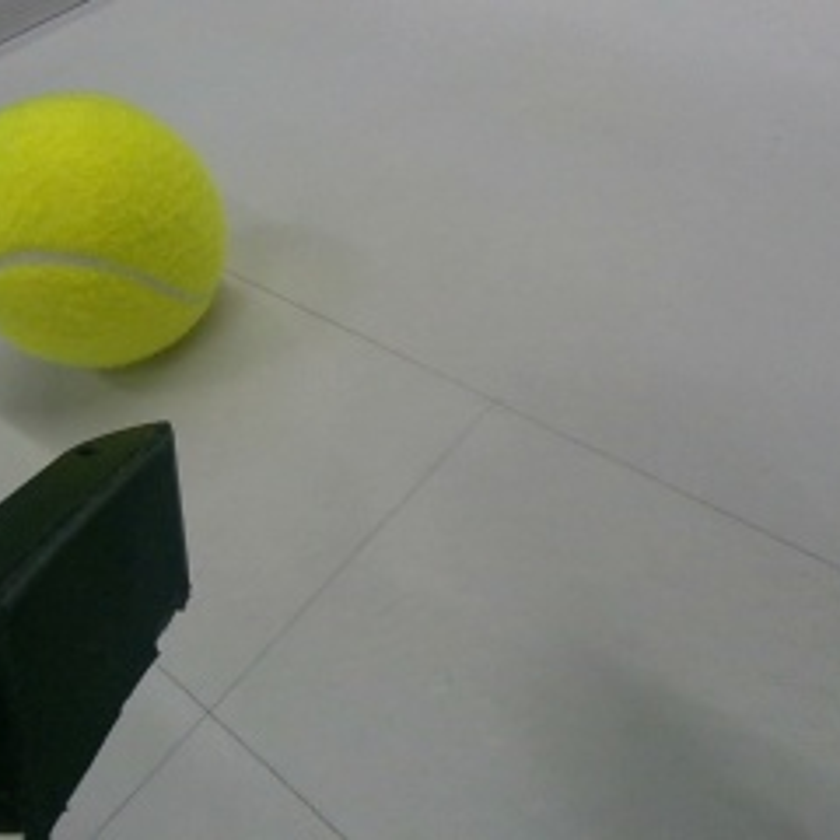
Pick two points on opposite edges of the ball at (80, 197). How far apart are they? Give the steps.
Physical span ≈ 6.3 cm
Edge pixels: (80, 96), (80, 365)
Apparent span = 365 − 96 = 269 px
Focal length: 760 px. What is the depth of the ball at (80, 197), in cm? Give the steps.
Distance = focal length × physical span ÷ apparent span = 760 × 6.3 ÷ 269 = 17.8 cm
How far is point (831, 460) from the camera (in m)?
0.164
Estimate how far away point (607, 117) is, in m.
0.264
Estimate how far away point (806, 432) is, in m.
0.170
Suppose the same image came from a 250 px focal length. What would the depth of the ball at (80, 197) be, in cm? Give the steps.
Distance = focal length × physical span ÷ apparent span = 250 × 6.3 ÷ 269 = 5.9 cm
